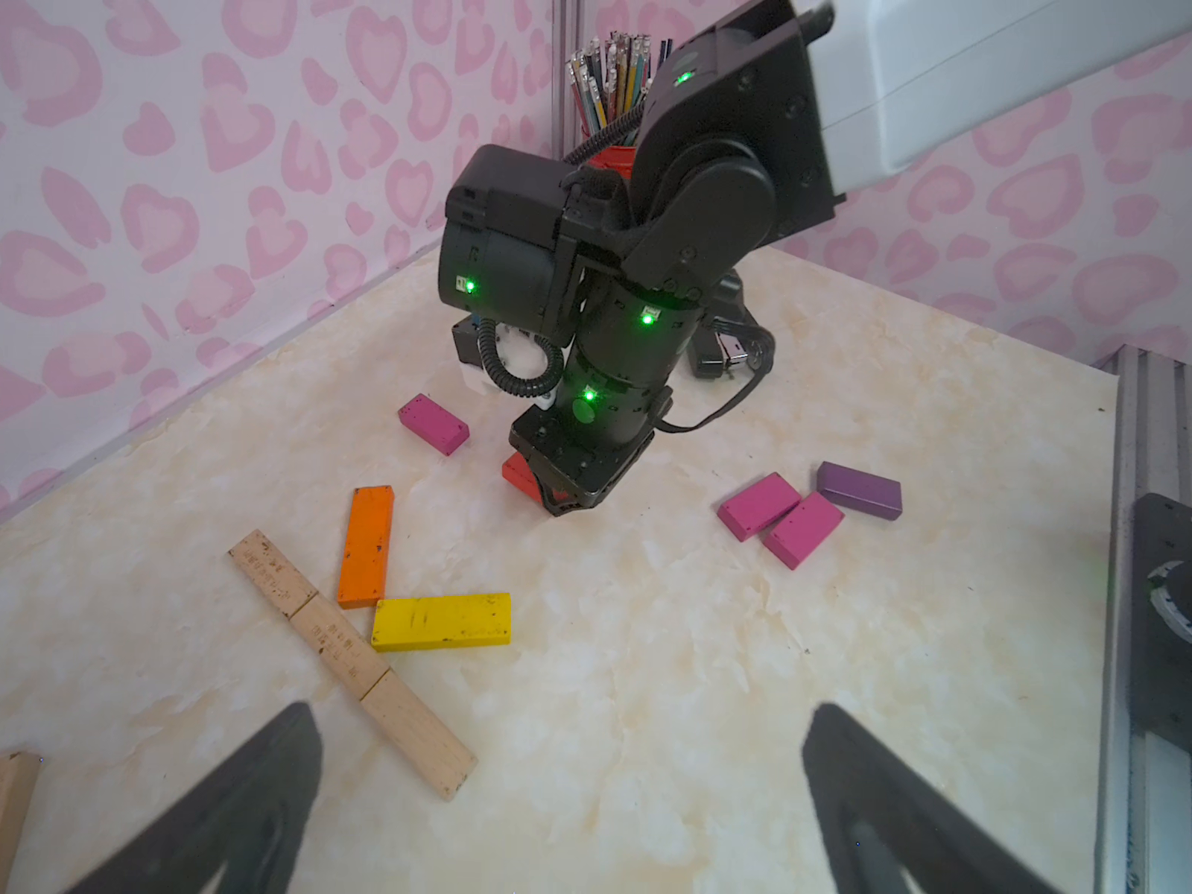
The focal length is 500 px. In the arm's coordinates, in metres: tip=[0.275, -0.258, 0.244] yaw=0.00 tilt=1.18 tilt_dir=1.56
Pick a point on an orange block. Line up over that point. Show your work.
Orange block: at (370, 519)
Going straight down, the gripper lands at: (559, 843)
Offset right in the image: about -0.143 m
Offset up in the image: about 0.184 m
Image right, in the arm's axes = (cos(yaw), sin(yaw)) = (cos(0.00), sin(0.00)) = (1.000, 0.000)
Image up, in the arm's axes = (-sin(yaw), cos(yaw)) = (0.000, 1.000)
Move = offset right * image right + offset up * image up = -0.143 * (1.000, 0.000) + 0.184 * (0.000, 1.000) = (-0.143, 0.184) m
Goal = tip + move = (0.275, -0.258) + (-0.143, 0.184) = (0.132, -0.074) m
Distance to move = sqrt((-0.143)^2 + 0.184^2) = 0.233 m
Lined up already (within 0.02 m)? 0.233 >= 0.02, so no
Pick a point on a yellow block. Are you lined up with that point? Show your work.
Yellow block: at (450, 622)
Going straight down, the gripper lands at: (559, 843)
Offset right in the image: about -0.072 m
Offset up in the image: about 0.110 m
Image right, in the arm's axes = (cos(yaw), sin(yaw)) = (cos(0.00), sin(0.00)) = (1.000, 0.000)
Image up, in the arm's axes = (-sin(yaw), cos(yaw)) = (0.000, 1.000)
Move = offset right * image right + offset up * image up = -0.072 * (1.000, 0.000) + 0.110 * (0.000, 1.000) = (-0.072, 0.110) m
Goal = tip + move = (0.275, -0.258) + (-0.072, 0.110) = (0.203, -0.148) m
Distance to move = sqrt((-0.072)^2 + 0.110^2) = 0.131 m
Lined up (within 0.02 m)? 0.131 >= 0.02, so no
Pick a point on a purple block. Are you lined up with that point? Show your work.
Purple block: at (752, 510)
Going straight down, the gripper lands at: (559, 843)
Offset right in the image: about 0.150 m
Offset up in the image: about 0.191 m
Image right, in the arm's axes = (cos(yaw), sin(yaw)) = (cos(0.00), sin(0.00)) = (1.000, 0.000)
Image up, in the arm's axes = (-sin(yaw), cos(yaw)) = (0.000, 1.000)
Move = offset right * image right + offset up * image up = 0.150 * (1.000, 0.000) + 0.191 * (0.000, 1.000) = (0.150, 0.191) m
Goal = tip + move = (0.275, -0.258) + (0.150, 0.191) = (0.425, -0.067) m
Distance to move = sqrt(0.150^2 + 0.191^2) = 0.243 m
Lined up (within 0.02 m)? 0.243 >= 0.02, so no
